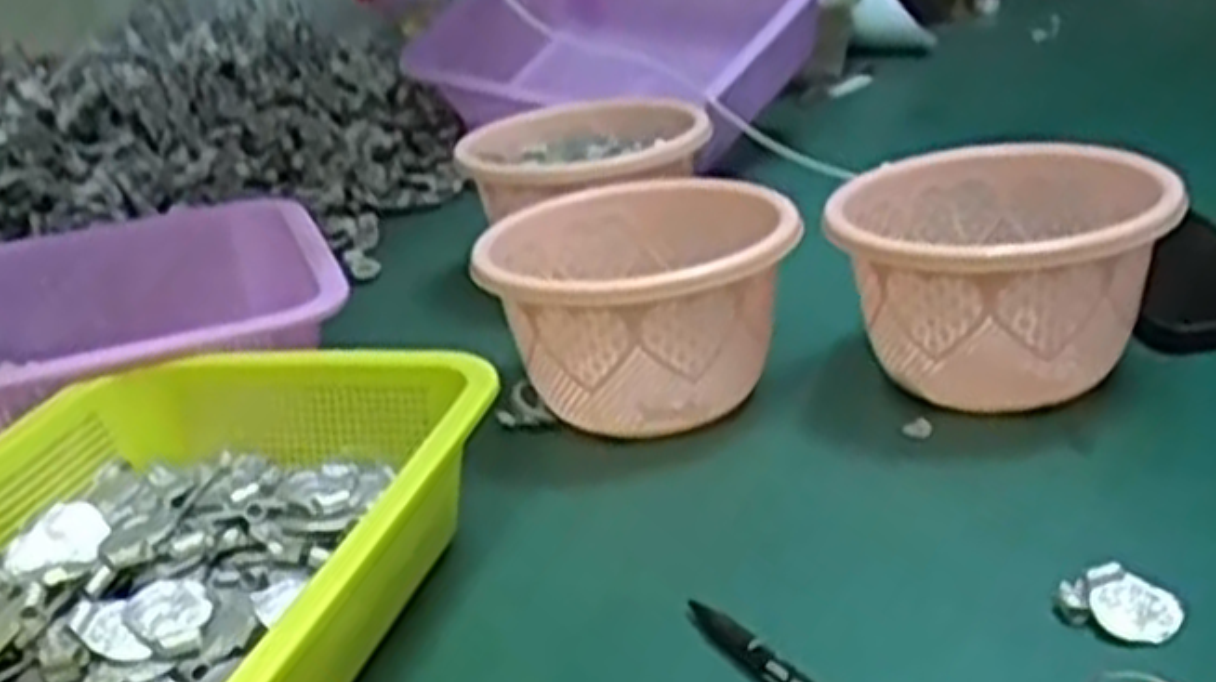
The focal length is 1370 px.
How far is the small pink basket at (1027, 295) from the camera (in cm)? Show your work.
Edge pixels: (823, 212), (1188, 212)
Actual size ~ 16.6 cm
Apparent size = 1188 - 823 = 365 px
Distance = focal length * actual size / apparent size = 1370 * 16.6 / 365 = 62.3 cm
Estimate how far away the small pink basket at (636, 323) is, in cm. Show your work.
Edge pixels: (471, 250), (794, 250)
Actual size ~ 15.2 cm
Apparent size = 794 - 471 = 323 px
Distance = focal length * actual size / apparent size = 1370 * 15.2 / 323 = 64.5 cm
